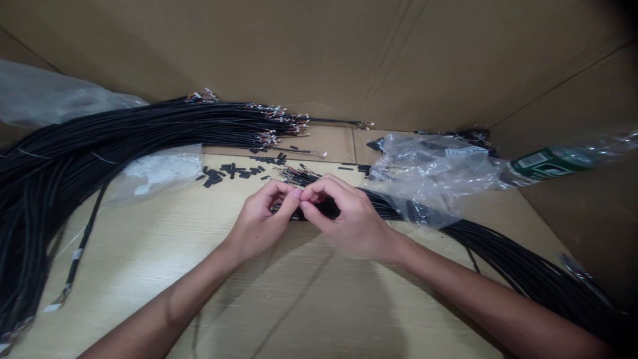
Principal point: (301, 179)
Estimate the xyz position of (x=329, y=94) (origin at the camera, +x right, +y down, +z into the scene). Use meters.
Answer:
(0.064, -0.262, 0.366)

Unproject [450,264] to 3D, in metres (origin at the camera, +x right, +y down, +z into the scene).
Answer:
(0.172, 0.131, 0.183)

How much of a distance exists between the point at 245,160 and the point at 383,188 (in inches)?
12.87

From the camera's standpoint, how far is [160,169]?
13.97 inches

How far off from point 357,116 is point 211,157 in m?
0.40

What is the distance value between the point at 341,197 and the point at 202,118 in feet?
1.25

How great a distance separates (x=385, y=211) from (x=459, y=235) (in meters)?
0.12

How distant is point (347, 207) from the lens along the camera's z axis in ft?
0.57

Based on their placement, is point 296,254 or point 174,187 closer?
point 296,254

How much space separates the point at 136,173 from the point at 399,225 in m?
0.57

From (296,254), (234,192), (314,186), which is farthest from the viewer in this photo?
(234,192)

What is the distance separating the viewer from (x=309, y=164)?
0.38 meters

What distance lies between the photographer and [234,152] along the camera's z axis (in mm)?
391

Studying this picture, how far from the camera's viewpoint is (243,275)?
244 millimetres

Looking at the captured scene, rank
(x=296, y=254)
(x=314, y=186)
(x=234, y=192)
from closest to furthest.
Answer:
(x=314, y=186), (x=296, y=254), (x=234, y=192)

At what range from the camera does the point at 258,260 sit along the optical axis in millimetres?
254

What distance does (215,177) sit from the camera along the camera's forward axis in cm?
34.9

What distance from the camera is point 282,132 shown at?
1.364 ft

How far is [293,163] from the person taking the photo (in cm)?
38.0

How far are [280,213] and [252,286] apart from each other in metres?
0.17

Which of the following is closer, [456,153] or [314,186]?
[314,186]

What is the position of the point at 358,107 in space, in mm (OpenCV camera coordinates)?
(140, -239, 396)
